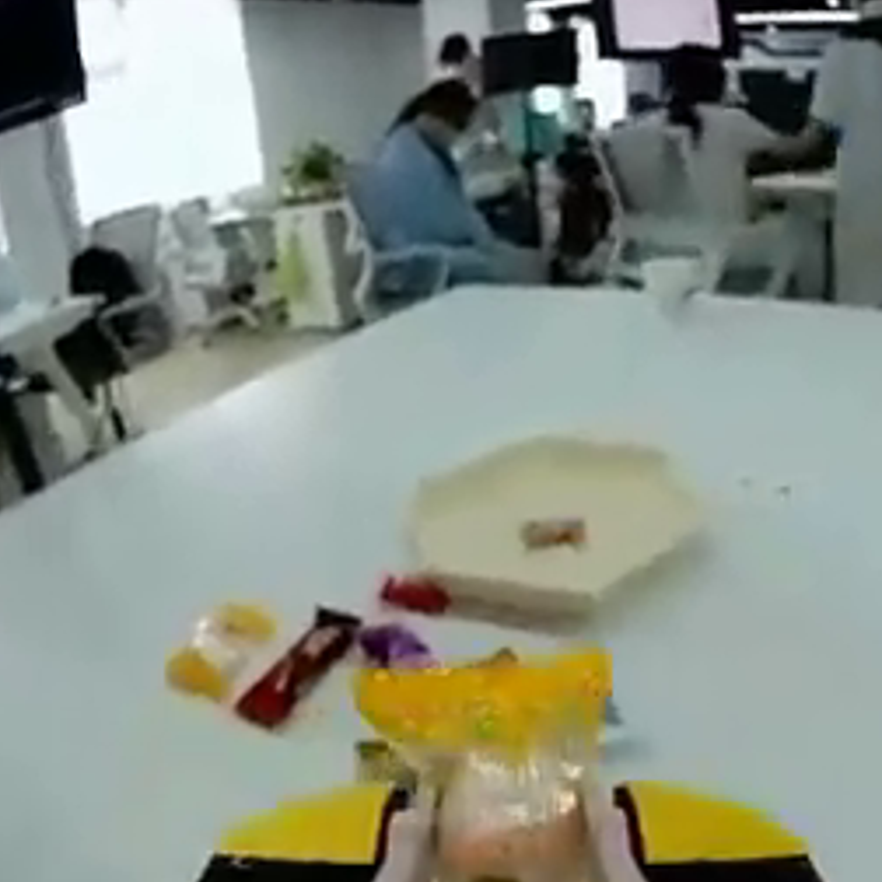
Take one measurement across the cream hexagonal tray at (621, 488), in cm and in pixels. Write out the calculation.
Physical size: about 20.7 cm
Edges: (411, 526), (698, 526)
Apparent size = 698 - 411 = 287 px
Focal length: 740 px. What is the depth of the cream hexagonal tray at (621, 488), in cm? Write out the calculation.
Distance = focal length * physical size / apparent size = 740 * 20.7 / 287 = 53.4 cm
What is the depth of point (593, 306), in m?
1.122
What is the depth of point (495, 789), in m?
0.113
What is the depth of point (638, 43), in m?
2.517
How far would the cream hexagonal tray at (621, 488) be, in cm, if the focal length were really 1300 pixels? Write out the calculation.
Distance = focal length * physical size / apparent size = 1300 * 20.7 / 287 = 93.8 cm
